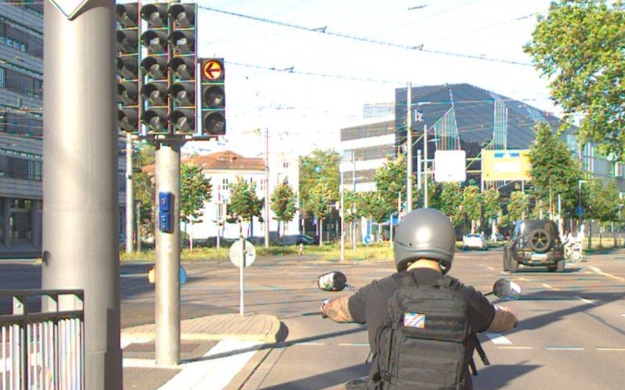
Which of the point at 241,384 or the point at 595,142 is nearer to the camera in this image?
the point at 241,384

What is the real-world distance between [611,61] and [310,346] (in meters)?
52.0

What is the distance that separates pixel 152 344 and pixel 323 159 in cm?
5843

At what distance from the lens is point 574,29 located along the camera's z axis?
63433 mm

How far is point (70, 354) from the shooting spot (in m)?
8.20

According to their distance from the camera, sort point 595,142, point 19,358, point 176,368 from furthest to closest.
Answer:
point 595,142
point 176,368
point 19,358

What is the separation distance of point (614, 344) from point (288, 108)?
27.9m

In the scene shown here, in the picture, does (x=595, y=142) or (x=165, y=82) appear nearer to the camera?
(x=165, y=82)

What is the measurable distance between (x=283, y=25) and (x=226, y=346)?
36.5 ft

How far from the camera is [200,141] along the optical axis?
46.7ft

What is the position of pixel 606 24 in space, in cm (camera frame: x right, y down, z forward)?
(1433, -794, 6162)

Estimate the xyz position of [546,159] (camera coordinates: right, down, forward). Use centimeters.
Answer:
(1368, -198, 7405)

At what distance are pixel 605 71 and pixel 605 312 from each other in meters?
45.9

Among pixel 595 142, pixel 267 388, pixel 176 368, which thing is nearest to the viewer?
pixel 267 388

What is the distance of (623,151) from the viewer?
69.8 meters

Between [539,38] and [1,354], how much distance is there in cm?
6052

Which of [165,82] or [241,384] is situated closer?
[241,384]

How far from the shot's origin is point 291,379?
13.0m

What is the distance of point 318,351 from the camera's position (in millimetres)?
15874

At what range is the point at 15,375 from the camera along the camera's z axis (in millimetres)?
6838

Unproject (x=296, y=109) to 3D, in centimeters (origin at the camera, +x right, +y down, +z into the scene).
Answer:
(-52, -283, 4429)

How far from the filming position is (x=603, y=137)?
221 ft

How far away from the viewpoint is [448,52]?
3342cm
